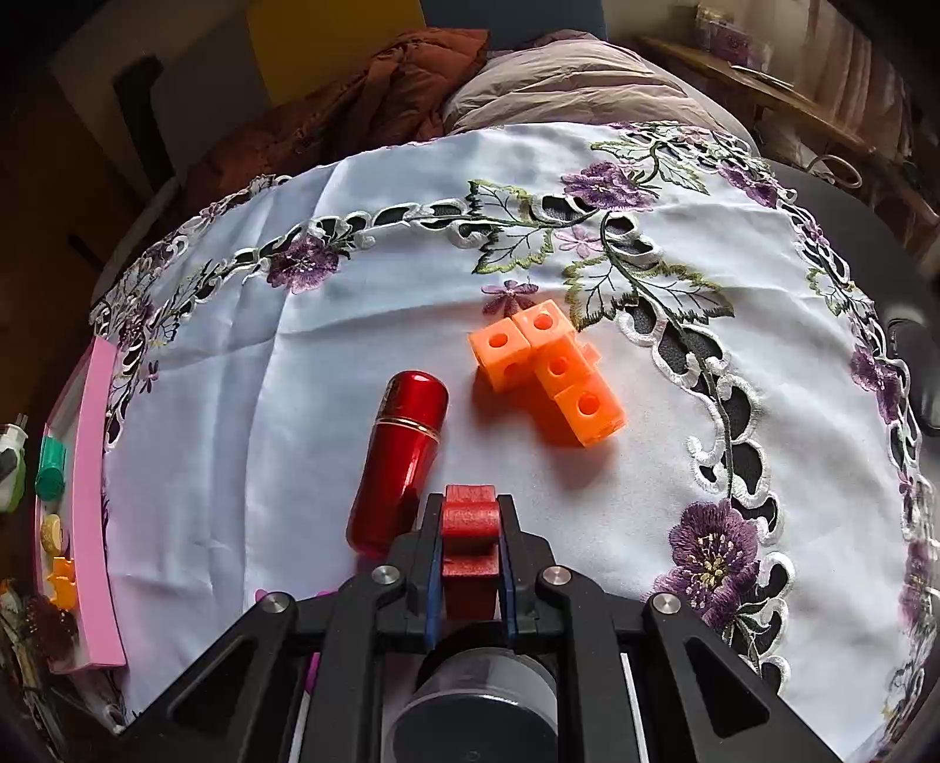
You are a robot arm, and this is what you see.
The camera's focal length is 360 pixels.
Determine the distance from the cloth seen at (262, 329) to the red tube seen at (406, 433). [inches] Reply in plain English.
The actual distance between the cloth seen at (262, 329) and the red tube seen at (406, 433) is close to 5.2 inches.
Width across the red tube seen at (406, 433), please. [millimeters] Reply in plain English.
The physical width of the red tube seen at (406, 433) comes out to 23 millimeters.
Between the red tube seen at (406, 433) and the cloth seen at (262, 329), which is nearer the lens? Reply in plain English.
Between the red tube seen at (406, 433) and the cloth seen at (262, 329), the nearer to the camera turns out to be the red tube.
